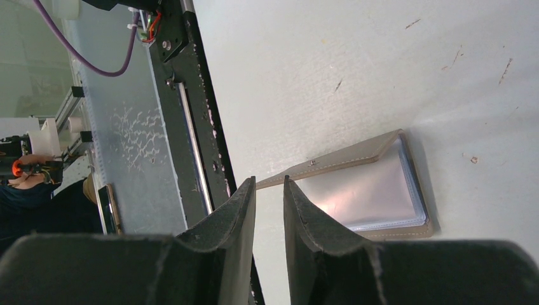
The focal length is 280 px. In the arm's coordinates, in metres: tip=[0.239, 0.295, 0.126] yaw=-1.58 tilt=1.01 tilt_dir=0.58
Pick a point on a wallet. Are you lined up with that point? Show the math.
Wallet: pixel (358, 181)
Where the gripper would land if lowered straight down: (332, 167)
Offset right in the picture ≈ 0.002 m
Offset up in the picture ≈ -0.017 m
Picture right, in the arm's axes = (cos(yaw), sin(yaw)) = (cos(-1.58), sin(-1.58)) = (-0.009, -1.000)
Picture up, in the arm's axes = (-sin(yaw), cos(yaw)) = (1.000, -0.009)
Move = offset right × picture right + offset up × picture up = 0.002 × (-0.009, -1.000) + (-0.017) × (1.000, -0.009) = (-0.017, -0.002) m
Target = tip + move = (0.239, 0.295) + (-0.017, -0.002) = (0.222, 0.293) m
Length of the move = √((-0.017)² + (-0.002)²) = 0.017 m
Lined up (within 0.02 m)? 0.017 < 0.02, so yes
